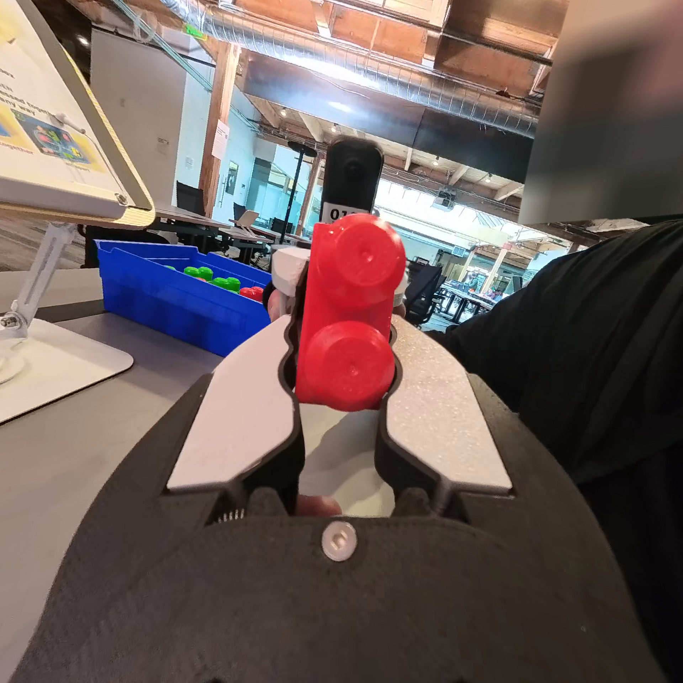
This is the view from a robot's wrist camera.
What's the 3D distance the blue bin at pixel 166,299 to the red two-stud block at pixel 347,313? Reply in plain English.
Measured in 3D, the distance from the blue bin at pixel 166,299 to the red two-stud block at pixel 347,313 is 39.7 cm.

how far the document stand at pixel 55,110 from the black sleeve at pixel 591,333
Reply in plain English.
Between the document stand at pixel 55,110 and the black sleeve at pixel 591,333, the distance is 55.8 cm.

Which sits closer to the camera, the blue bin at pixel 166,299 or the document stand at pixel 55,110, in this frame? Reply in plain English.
Of the blue bin at pixel 166,299 and the document stand at pixel 55,110, the lower depth value goes to the document stand.

